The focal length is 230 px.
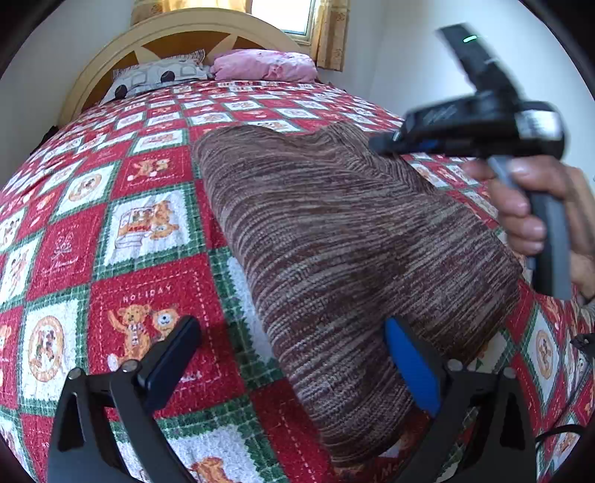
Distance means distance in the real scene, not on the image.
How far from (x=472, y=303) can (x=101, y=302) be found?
24.1 centimetres

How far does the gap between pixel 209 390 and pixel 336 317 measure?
2.83 inches

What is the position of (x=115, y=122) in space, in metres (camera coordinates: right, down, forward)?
(-0.434, -0.325, 0.370)

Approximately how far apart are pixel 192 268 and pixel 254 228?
52mm

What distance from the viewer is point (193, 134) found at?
0.277 metres

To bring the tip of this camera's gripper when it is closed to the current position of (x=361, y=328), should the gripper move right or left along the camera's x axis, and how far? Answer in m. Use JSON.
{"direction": "right", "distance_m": 0.032}

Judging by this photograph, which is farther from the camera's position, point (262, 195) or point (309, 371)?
point (262, 195)

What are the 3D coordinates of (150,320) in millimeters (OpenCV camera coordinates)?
(-80, 38, 110)

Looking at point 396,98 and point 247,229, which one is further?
point 396,98

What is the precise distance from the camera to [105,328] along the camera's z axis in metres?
0.098

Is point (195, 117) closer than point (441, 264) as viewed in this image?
No

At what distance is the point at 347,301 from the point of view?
101 millimetres

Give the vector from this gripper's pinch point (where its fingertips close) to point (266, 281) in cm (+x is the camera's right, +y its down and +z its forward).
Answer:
(-1.1, -2.2, -2.4)

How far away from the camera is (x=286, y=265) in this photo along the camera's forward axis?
106 mm

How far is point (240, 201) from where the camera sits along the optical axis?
0.434 ft

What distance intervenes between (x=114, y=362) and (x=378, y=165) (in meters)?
0.275

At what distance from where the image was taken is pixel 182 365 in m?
0.085

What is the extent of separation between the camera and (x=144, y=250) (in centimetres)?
13.8

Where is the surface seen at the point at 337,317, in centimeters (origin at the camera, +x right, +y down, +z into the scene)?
(2.1, 2.8, 9.6)

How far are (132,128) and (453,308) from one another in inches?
21.24

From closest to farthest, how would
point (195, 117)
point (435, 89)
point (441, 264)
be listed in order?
point (441, 264)
point (195, 117)
point (435, 89)

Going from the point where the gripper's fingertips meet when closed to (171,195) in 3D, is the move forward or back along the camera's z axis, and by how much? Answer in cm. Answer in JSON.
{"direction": "forward", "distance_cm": 4.8}

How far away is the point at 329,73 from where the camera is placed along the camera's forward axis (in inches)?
49.48

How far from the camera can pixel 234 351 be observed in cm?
10.9

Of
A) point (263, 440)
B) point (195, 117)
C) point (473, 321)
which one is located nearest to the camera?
point (263, 440)

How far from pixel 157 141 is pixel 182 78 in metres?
0.894

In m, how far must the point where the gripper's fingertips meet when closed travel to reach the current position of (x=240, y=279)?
0.037
